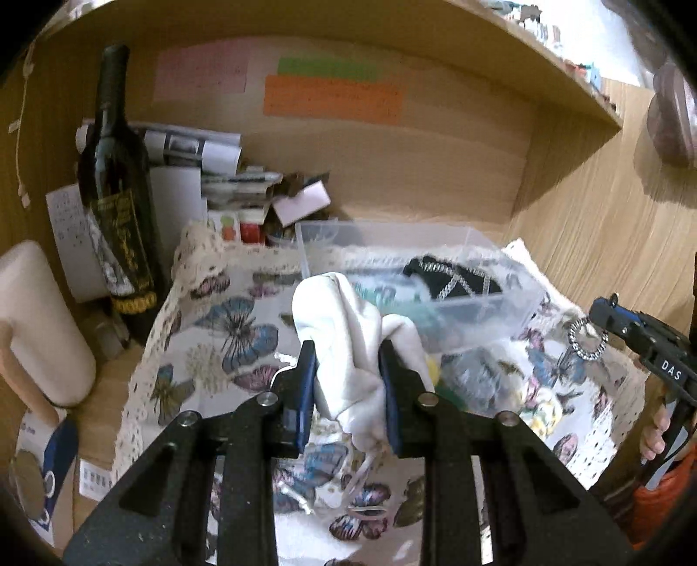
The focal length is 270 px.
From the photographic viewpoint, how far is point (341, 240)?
13.64 inches

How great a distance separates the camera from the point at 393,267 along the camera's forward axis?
384 millimetres

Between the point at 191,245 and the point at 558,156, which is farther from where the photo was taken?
the point at 558,156

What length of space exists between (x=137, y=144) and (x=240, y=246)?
0.173m

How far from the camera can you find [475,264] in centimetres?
37.1

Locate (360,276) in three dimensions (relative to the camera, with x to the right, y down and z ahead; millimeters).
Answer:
(16, -7, 361)

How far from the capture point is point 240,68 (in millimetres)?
267

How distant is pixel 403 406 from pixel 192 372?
0.204 meters

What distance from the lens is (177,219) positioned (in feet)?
0.835

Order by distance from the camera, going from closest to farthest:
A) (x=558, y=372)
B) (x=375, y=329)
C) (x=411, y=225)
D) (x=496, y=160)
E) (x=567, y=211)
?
(x=375, y=329) → (x=558, y=372) → (x=411, y=225) → (x=567, y=211) → (x=496, y=160)

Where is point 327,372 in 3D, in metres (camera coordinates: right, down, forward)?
(-0.008, 0.035, 0.098)

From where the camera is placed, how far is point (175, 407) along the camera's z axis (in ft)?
0.543

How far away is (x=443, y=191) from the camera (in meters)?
0.466

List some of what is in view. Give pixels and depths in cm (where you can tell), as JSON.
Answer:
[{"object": "hair tie ring", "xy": [588, 340]}, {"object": "butterfly cloth", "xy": [209, 348], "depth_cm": 22.6}, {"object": "white drawstring cloth pouch", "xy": [349, 331], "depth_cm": 10.8}, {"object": "cream jug", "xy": [39, 322]}, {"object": "clear plastic box", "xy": [479, 301]}, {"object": "dark wine bottle", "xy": [116, 196]}]

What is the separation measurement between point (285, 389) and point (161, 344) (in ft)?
0.693

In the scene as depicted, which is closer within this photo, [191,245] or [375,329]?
[375,329]

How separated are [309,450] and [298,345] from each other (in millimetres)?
106

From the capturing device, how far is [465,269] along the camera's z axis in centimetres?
32.5
